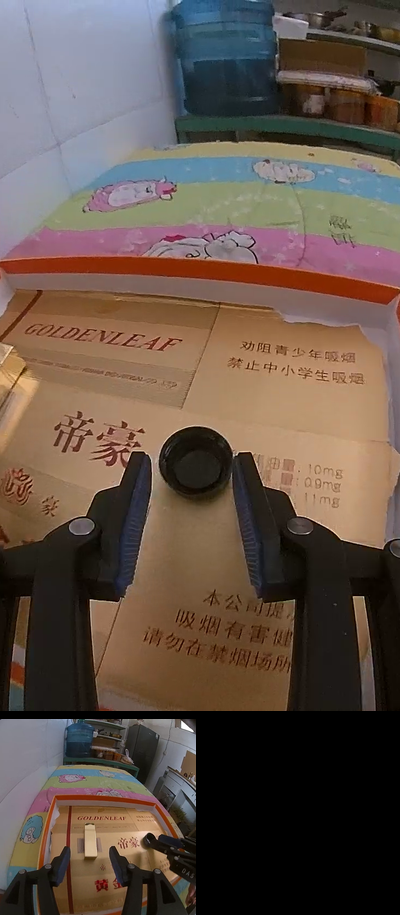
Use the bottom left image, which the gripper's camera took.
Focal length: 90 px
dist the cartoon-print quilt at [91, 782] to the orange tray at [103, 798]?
Roughly 6.3 in in a straight line.
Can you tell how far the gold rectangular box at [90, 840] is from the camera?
Maybe 5.4 in.
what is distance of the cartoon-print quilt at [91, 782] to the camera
It's about 13.7 in away.
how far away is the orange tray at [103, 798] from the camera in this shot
Roughly 8.8 in.
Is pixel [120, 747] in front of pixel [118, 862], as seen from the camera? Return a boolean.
false
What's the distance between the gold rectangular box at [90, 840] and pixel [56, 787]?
My estimate is 9.6 in.
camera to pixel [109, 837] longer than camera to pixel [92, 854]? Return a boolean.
true
